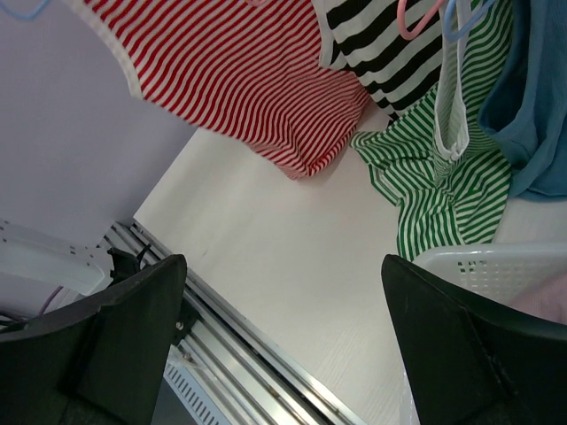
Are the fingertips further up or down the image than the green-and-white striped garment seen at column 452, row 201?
Down.
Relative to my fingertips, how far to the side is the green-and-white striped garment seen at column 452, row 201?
Right 227 millimeters.
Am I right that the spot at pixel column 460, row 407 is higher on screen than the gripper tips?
No.
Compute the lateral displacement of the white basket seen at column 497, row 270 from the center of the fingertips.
Right 220 millimeters.
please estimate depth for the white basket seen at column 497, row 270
356 millimeters.
